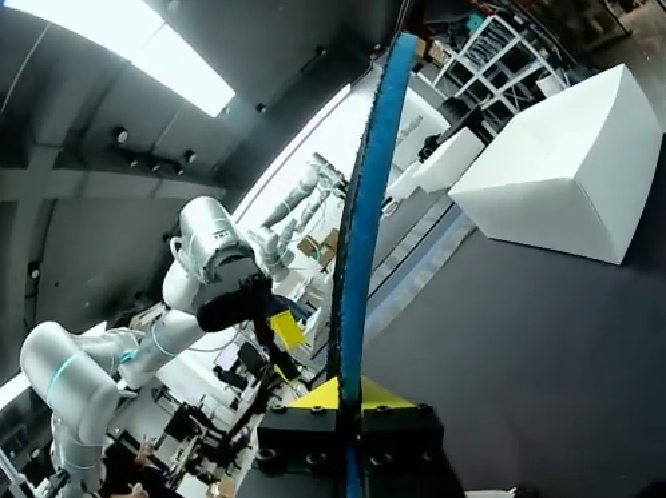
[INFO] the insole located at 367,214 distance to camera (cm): 7
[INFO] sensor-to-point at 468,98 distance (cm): 390
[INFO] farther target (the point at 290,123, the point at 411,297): point at 290,123
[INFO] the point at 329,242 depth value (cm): 454
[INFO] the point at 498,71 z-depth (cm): 292
